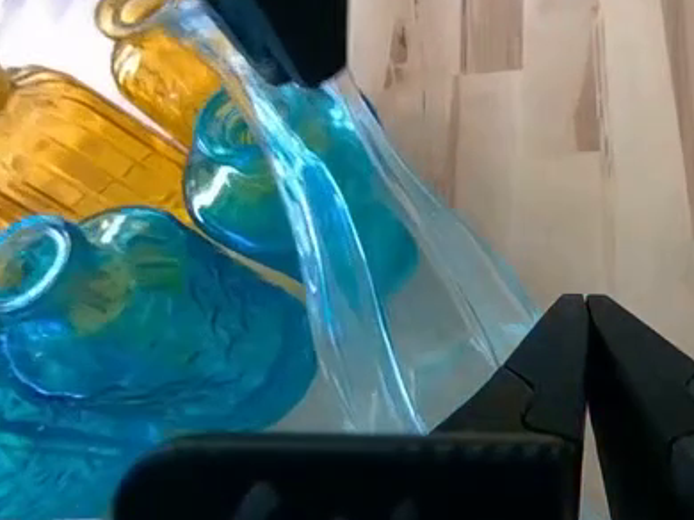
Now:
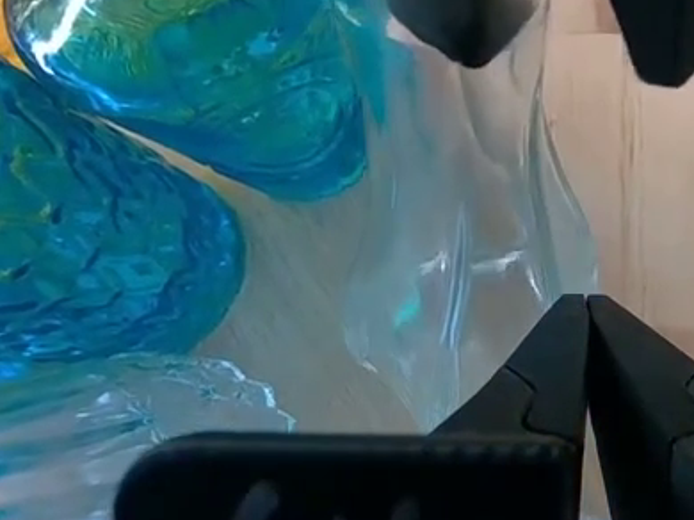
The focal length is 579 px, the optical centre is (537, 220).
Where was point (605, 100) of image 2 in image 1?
[590, 205]
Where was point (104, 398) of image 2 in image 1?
hidden
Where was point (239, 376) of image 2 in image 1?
hidden
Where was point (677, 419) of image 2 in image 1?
on the gripper
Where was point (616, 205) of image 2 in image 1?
[603, 288]
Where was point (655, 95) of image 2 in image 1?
[629, 198]
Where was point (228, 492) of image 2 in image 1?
on the gripper
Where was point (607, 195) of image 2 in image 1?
[596, 280]
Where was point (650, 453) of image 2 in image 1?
on the gripper
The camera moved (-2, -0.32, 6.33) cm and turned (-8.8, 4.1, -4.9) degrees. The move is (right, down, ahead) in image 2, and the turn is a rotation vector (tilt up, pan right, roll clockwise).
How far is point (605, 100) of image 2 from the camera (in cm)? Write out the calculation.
Match in image 1: (590, 205)
Lens distortion: small
With the camera's turn undone = (590, 205) rotated by (8.8, -4.1, 4.9) degrees = (554, 118)
Shift in x = 554 - 605 = -51 px
Pixels from centre = 554 - 537 = 17 px
Depth = (focal length · move right - pixels from centre · move ahead) / shift = (579 · (-2) - 17 · 6.33) / (-51) = (-1158 - 107.61) / (-51) = -1265.61 / (-51) = 24.8 cm
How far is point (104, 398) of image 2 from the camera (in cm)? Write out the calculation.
Match in image 1: hidden, so can't triangulate
Depth ≈ 17.6 cm
